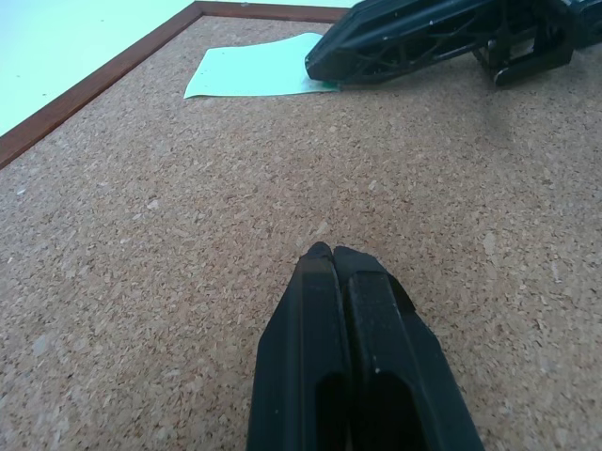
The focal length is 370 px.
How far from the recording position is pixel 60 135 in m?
0.17

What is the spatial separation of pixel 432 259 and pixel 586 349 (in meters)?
0.04

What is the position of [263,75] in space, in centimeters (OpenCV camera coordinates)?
(-2.0, -8.0, 19.0)

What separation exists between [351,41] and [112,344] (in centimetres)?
14.3

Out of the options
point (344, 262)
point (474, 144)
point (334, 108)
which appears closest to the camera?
point (344, 262)

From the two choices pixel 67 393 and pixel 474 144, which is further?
pixel 474 144

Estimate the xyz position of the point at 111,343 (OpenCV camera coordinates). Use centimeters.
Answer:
(-5.2, 3.1, 10.1)

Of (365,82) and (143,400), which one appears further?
(365,82)

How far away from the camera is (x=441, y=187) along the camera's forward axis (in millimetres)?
128

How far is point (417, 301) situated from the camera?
10.1cm

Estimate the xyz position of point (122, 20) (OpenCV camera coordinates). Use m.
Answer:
(-0.145, -0.171, 0.296)

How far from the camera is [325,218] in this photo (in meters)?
0.12

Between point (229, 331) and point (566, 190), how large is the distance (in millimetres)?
117

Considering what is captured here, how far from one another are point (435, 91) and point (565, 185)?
0.07 m

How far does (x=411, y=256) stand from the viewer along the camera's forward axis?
11.1 centimetres

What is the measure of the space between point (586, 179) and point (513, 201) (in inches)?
1.11

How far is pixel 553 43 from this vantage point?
0.15 metres

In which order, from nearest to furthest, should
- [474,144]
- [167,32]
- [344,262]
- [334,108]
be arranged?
[344,262] → [474,144] → [334,108] → [167,32]

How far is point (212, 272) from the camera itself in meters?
0.11

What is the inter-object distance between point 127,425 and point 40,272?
0.208 feet

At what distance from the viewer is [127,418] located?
0.290 ft

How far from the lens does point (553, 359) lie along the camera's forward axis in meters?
0.09

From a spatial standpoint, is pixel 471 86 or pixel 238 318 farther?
pixel 471 86
